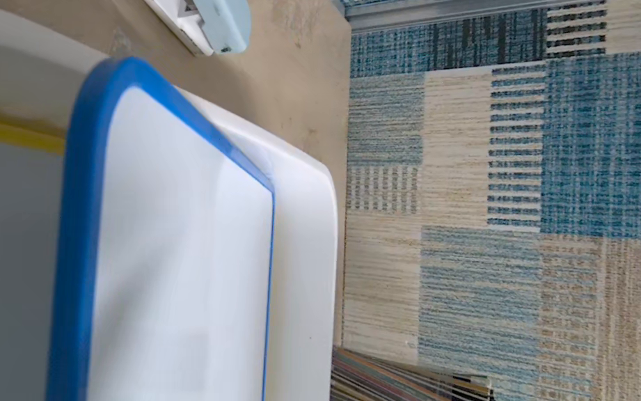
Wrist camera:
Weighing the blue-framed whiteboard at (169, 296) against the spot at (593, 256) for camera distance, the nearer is the blue-framed whiteboard at (169, 296).
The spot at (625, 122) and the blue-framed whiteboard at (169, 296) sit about seven hundred twenty-one millimetres from each other.
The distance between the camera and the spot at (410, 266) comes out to seven hundred seventy-six millimetres.
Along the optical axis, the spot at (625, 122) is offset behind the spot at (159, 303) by five hundred ninety-two millimetres.
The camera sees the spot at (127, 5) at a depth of two hundred nineteen millimetres.
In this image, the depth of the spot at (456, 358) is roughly seven hundred fifty-nine millimetres.
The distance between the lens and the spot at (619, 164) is seven hundred three millimetres.
